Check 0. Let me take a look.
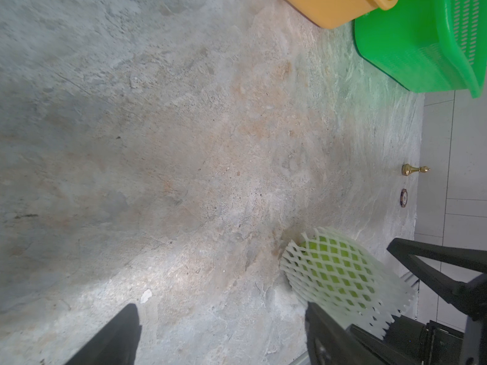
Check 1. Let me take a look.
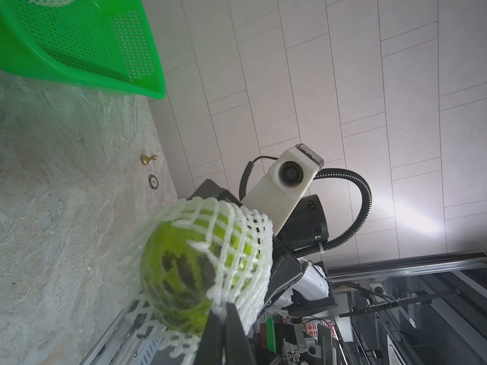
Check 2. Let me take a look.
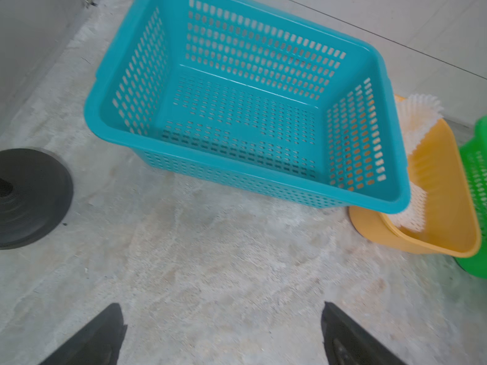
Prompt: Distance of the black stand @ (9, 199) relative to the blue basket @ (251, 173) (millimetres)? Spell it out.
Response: Two hundred sixty-three millimetres.

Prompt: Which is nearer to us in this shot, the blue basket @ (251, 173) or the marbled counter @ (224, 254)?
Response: The blue basket.

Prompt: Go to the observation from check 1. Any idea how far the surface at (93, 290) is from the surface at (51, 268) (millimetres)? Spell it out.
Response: Seventy-eight millimetres.

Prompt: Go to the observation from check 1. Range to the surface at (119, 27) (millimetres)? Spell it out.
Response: Four hundred eighty millimetres.

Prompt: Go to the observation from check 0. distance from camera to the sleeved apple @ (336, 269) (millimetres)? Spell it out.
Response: Two hundred seven millimetres.

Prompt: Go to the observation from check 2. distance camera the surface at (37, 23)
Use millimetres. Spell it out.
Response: Two hundred eighty-seven millimetres.

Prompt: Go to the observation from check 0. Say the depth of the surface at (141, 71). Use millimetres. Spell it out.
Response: One hundred twenty-six millimetres.

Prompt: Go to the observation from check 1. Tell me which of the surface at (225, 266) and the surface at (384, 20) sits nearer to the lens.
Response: The surface at (225, 266).

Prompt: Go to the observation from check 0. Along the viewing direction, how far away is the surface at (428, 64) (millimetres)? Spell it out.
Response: Three hundred fifteen millimetres.

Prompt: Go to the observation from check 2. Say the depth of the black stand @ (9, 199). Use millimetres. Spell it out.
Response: Two hundred two millimetres.

